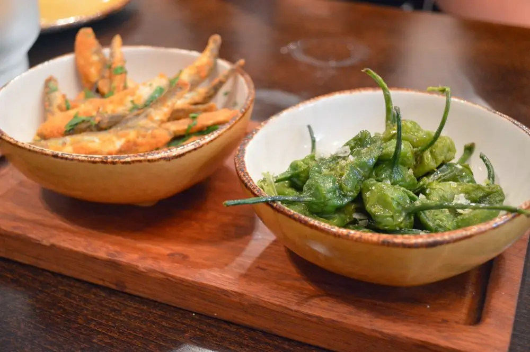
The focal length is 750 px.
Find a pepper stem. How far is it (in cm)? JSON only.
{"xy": [264, 199], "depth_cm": 36.1}
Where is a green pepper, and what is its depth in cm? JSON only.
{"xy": [332, 181], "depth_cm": 37.1}
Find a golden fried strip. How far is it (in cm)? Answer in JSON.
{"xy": [124, 132], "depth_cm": 43.6}
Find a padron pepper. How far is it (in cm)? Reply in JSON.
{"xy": [409, 204], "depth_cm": 36.3}
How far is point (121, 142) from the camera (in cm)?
43.0
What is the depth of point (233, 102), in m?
0.514
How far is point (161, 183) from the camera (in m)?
0.417
